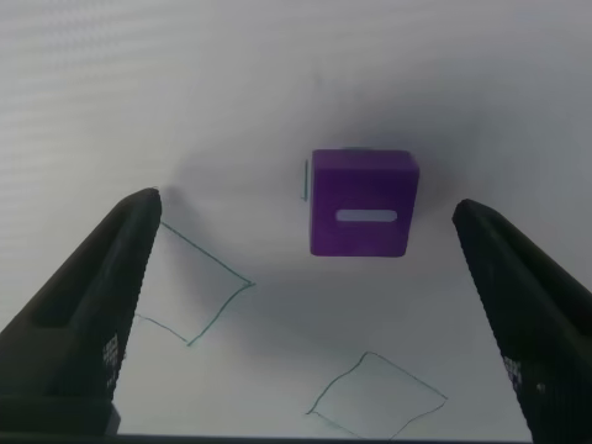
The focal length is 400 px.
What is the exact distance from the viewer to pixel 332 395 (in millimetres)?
182

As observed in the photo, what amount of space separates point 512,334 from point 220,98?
0.10 metres

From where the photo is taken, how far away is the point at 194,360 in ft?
0.56

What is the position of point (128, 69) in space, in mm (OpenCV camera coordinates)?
(-48, -44, 113)

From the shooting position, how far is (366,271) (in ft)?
0.49

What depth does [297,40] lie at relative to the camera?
0.11 m

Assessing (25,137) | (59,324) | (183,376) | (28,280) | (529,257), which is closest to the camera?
(59,324)

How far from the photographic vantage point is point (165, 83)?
0.377ft

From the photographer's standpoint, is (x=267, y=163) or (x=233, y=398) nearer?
(x=267, y=163)

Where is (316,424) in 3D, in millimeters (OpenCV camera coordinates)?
(10, 98, 193)

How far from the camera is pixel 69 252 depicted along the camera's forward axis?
0.14m

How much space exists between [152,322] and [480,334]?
13.3 centimetres

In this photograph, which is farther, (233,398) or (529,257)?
(233,398)

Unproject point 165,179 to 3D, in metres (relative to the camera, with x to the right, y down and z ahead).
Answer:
(-0.043, -0.014, 0.129)

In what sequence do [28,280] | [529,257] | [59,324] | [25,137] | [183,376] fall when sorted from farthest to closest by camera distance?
[183,376]
[28,280]
[25,137]
[529,257]
[59,324]

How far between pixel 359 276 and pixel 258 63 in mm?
82

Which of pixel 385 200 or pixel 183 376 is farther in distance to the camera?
pixel 183 376

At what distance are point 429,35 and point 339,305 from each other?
97 mm

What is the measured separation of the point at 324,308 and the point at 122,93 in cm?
10.4

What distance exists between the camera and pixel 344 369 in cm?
17.4

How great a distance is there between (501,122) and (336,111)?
0.163ft

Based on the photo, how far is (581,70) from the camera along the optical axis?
11.6cm

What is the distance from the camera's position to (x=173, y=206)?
134mm
